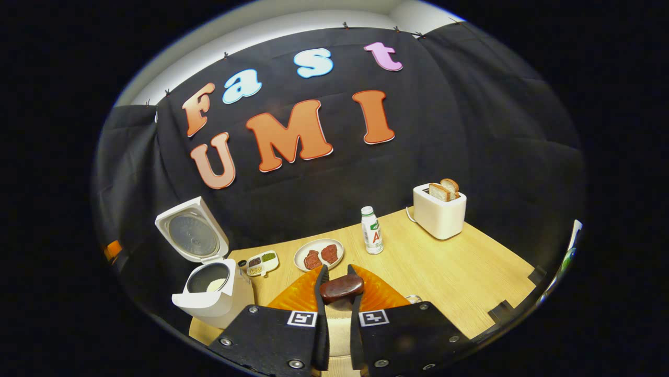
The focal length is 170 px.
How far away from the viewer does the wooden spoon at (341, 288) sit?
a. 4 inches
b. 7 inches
a
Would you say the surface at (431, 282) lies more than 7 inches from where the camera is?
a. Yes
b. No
a
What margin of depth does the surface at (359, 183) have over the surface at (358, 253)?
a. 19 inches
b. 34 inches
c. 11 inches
c
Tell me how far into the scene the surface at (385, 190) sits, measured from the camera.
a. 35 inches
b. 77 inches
a
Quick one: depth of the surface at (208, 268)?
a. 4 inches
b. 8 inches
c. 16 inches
c
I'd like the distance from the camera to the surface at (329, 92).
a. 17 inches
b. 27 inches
b
